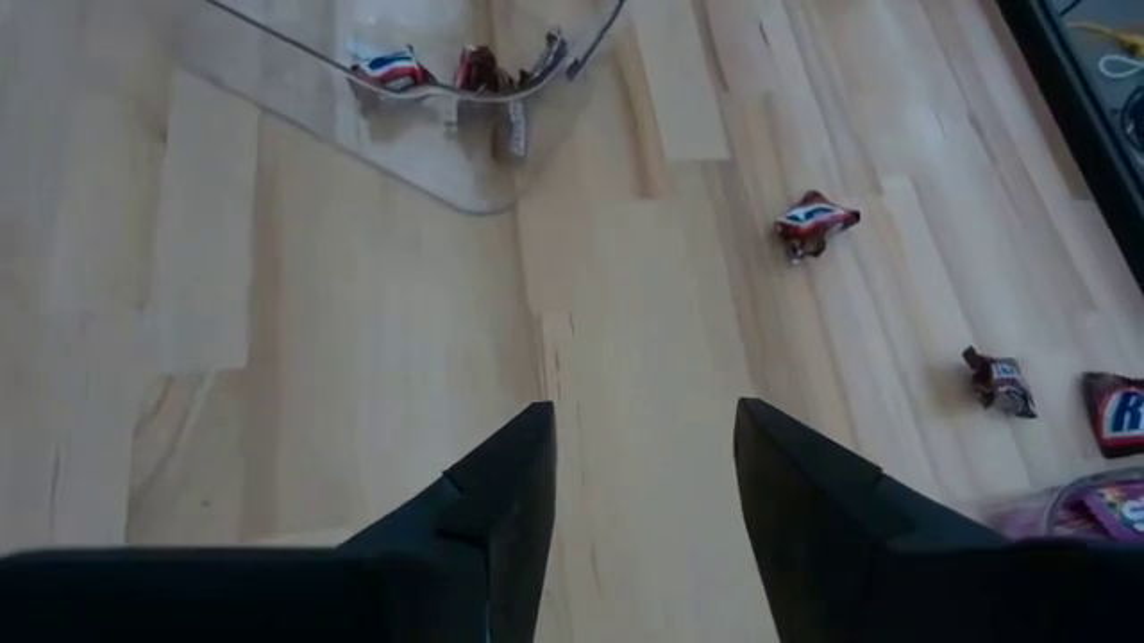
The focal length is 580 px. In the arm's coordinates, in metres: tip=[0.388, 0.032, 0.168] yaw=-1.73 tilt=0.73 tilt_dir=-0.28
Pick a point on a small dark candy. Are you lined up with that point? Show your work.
Small dark candy: pixel (1114, 392)
Spot straight below the gripper: (561, 499)
Offset right in the image ≈ 0.307 m
Offset up in the image ≈ 0.059 m
Image right, in the arm's axes = (cos(yaw), sin(yaw)) = (cos(-1.73), sin(-1.73)) = (-0.159, -0.987)
Image up, in the arm's axes = (-sin(yaw), cos(yaw)) = (0.987, -0.159)
Move = offset right * image right + offset up * image up = 0.307 * (-0.159, -0.987) + 0.059 * (0.987, -0.159) = (0.009, -0.312) m
New position = tip + move = (0.388, 0.032) + (0.009, -0.312) = (0.397, -0.280) m
Distance to move = sqrt(0.009^2 + (-0.312)^2) = 0.312 m
Lined up (within 0.02 m)? 0.312 >= 0.02, so no
